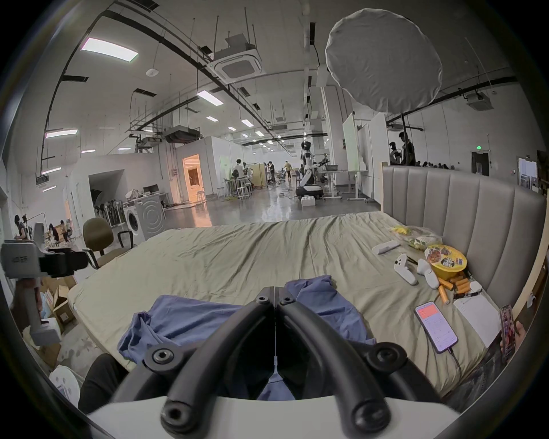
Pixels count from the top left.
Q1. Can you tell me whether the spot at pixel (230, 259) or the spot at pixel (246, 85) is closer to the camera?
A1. spot at pixel (230, 259)

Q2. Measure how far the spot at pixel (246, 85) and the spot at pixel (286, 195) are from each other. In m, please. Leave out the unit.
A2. 5.41

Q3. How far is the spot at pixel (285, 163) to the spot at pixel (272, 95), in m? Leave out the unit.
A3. 3.58

